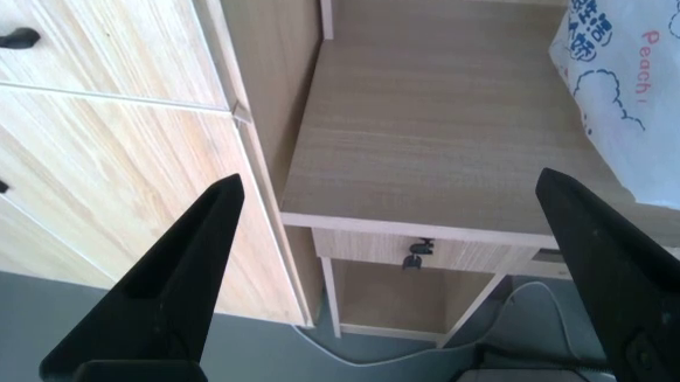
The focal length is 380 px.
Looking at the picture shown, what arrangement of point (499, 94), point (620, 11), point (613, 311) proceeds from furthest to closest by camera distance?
point (499, 94) → point (620, 11) → point (613, 311)

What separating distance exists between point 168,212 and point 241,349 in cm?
62.0

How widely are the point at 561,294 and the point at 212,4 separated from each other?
1.181 meters

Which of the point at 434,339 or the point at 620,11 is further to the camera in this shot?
the point at 434,339

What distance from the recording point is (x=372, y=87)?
562 mm

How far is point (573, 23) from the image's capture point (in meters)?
0.492

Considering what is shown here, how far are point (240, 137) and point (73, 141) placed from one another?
217 mm

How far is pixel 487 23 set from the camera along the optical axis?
0.658 m

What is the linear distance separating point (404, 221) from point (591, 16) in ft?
1.123

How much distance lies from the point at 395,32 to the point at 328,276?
0.428 m

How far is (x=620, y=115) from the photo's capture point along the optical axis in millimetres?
430

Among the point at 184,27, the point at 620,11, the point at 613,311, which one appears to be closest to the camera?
the point at 613,311

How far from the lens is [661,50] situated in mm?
387

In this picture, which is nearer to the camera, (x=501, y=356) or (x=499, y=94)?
(x=499, y=94)

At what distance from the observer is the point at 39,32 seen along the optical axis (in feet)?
1.102

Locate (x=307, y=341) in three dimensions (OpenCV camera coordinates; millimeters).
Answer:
(-90, 415, 1050)

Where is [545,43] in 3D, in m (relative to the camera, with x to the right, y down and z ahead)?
(0.333, -0.240, 0.624)

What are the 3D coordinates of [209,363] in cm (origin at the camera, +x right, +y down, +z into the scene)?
(-35.2, 46.6, 103.1)

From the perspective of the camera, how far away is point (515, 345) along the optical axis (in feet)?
3.375

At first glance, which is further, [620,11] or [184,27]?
[620,11]

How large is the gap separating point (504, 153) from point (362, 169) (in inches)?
7.24

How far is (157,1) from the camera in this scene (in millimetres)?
293

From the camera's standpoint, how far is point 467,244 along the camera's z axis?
48.7 cm
